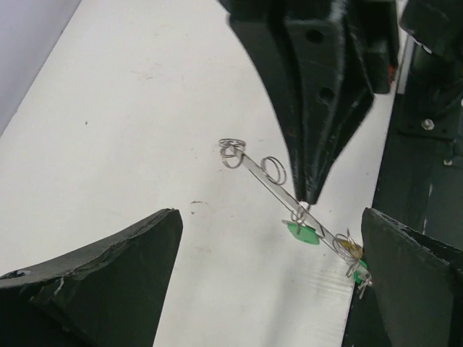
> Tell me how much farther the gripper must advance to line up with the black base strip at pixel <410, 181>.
16.0 cm
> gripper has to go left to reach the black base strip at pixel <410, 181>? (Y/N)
N
